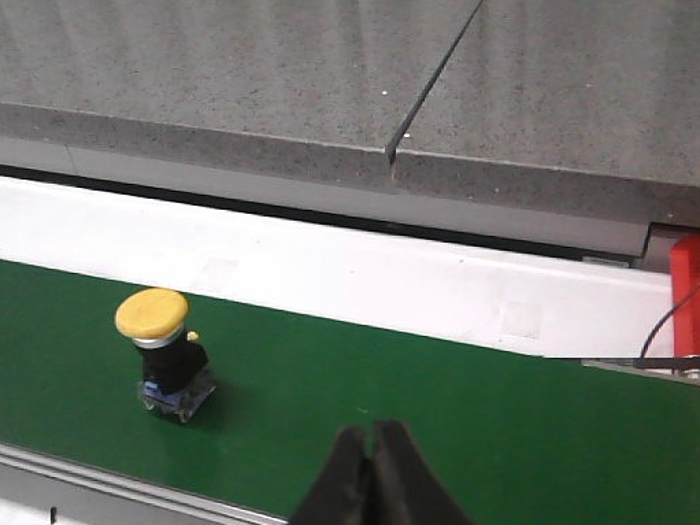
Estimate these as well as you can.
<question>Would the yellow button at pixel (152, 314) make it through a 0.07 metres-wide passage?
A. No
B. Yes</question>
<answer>B</answer>
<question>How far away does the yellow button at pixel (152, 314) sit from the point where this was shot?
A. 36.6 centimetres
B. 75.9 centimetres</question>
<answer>A</answer>
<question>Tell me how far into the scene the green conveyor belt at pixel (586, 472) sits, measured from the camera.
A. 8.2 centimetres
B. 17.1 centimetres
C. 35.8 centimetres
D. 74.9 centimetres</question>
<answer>C</answer>
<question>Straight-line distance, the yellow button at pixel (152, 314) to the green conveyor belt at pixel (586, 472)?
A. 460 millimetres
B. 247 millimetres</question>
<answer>B</answer>
